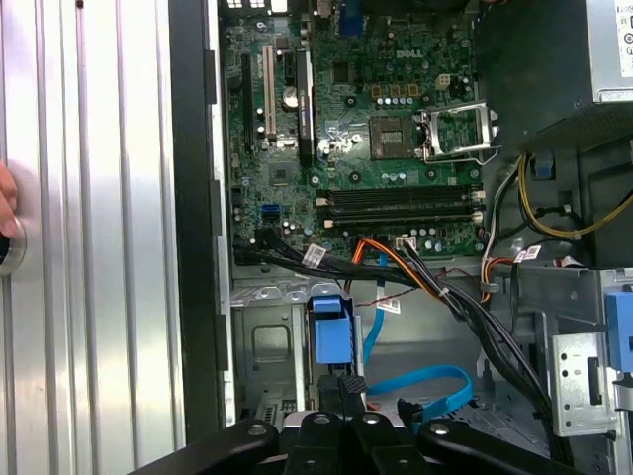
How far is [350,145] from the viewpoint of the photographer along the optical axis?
15.03 inches

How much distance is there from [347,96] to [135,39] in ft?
0.743

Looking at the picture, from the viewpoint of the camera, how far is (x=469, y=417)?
0.360 meters

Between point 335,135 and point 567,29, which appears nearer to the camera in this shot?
point 567,29

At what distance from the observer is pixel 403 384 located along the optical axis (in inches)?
10.87

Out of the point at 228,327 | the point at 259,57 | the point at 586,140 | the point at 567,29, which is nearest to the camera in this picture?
the point at 228,327

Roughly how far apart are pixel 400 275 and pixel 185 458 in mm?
257

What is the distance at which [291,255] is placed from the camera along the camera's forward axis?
1.033ft

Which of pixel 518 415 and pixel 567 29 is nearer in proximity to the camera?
pixel 567 29

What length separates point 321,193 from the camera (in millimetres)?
363

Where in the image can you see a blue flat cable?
[441, 370]

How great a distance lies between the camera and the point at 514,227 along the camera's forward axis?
1.294 ft

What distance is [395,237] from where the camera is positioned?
0.368 m

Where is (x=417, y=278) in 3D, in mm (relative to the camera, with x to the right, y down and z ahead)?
(86, 30, 324)

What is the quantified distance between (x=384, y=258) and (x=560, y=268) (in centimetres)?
13.1

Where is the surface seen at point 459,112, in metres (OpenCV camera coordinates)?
(0.143, -0.128, 0.384)

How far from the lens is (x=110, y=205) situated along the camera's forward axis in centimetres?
39.1

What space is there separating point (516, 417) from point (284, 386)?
213mm
